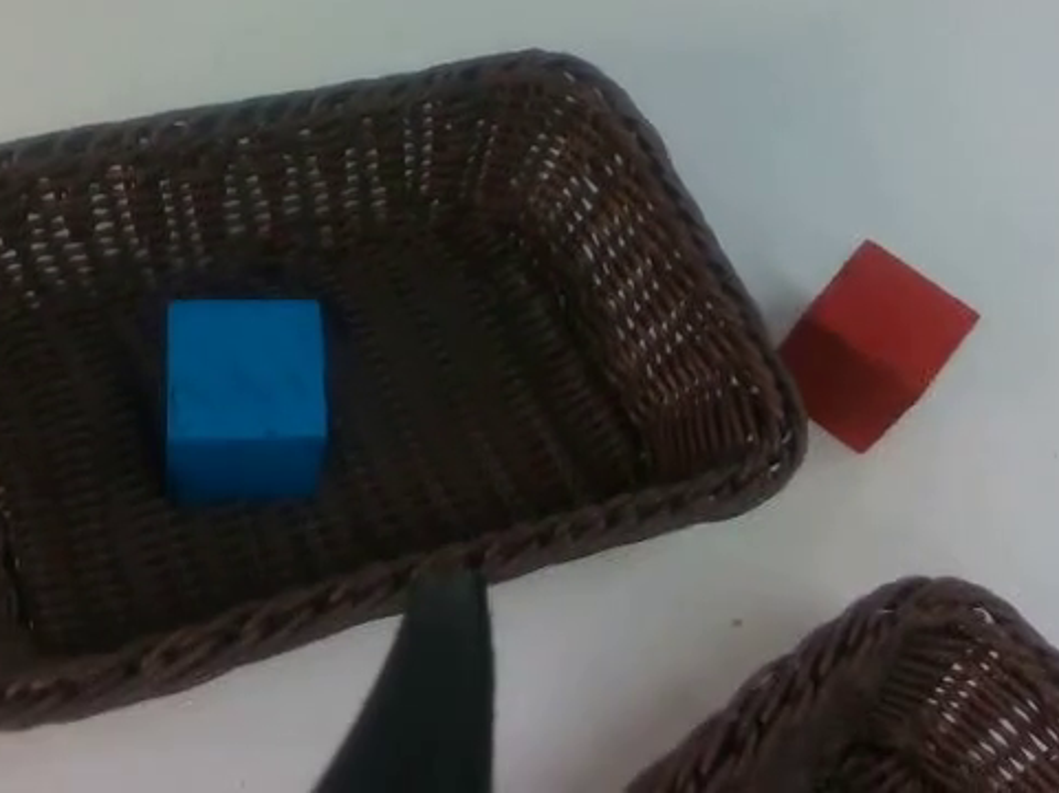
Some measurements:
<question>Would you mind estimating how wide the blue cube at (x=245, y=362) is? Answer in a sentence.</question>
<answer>Edge to edge, the blue cube at (x=245, y=362) spans 4.9 cm.</answer>
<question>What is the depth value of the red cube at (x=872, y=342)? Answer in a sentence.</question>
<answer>From the viewpoint of this photo, the red cube at (x=872, y=342) is 49.0 cm away.</answer>
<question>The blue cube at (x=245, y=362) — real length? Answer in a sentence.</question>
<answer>The longest side of the blue cube at (x=245, y=362) is approximately 6.9 cm.</answer>
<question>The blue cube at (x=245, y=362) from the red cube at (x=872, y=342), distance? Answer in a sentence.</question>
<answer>The actual distance between the blue cube at (x=245, y=362) and the red cube at (x=872, y=342) is close to 22.9 cm.</answer>
